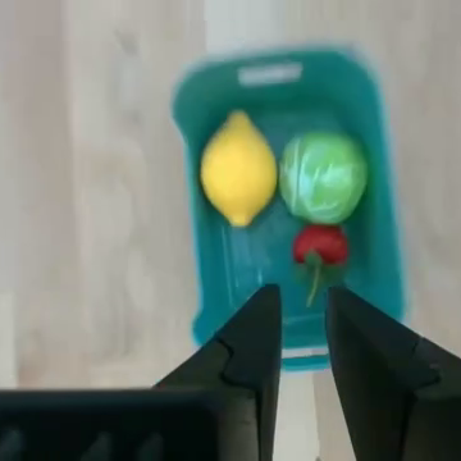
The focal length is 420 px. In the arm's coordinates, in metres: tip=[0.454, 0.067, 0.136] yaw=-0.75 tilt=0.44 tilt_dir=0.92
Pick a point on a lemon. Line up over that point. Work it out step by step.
Lemon: at (238, 167)
Spot straight below the gripper: (297, 287)
Offset right in the image ~ -0.028 m
Offset up in the image ~ 0.060 m
Image right, in the arm's axes = (cos(yaw), sin(yaw)) = (cos(-0.75), sin(-0.75)) = (0.732, -0.682)
Image up, in the arm's axes = (-sin(yaw), cos(yaw)) = (0.682, 0.732)
Move = offset right * image right + offset up * image up = -0.028 * (0.732, -0.682) + 0.060 * (0.682, 0.732) = (0.020, 0.063) m
Target = tip + move = (0.454, 0.067) + (0.020, 0.063) = (0.474, 0.130) m
Distance to move = sqrt(0.020**2 + 0.063**2) = 0.066 m
Lined up to begin with (within 0.02 m)? 0.066 >= 0.02, so no
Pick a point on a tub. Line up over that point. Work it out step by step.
Tub: at (191, 153)
Spot straight below the gripper: (297, 287)
Offset right in the image ~ -0.054 m
Offset up in the image ~ 0.070 m
Image right, in the arm's axes = (cos(yaw), sin(yaw)) = (cos(-0.75), sin(-0.75)) = (0.732, -0.682)
Image up, in the arm's axes = (-sin(yaw), cos(yaw)) = (0.682, 0.732)
Move = offset right * image right + offset up * image up = -0.054 * (0.732, -0.682) + 0.070 * (0.682, 0.732) = (0.008, 0.088) m
Target = tip + move = (0.454, 0.067) + (0.008, 0.088) = (0.462, 0.155) m
Distance to move = sqrt(0.008**2 + 0.088**2) = 0.088 m
Lined up to begin with (within 0.02 m)? 0.088 >= 0.02, so no
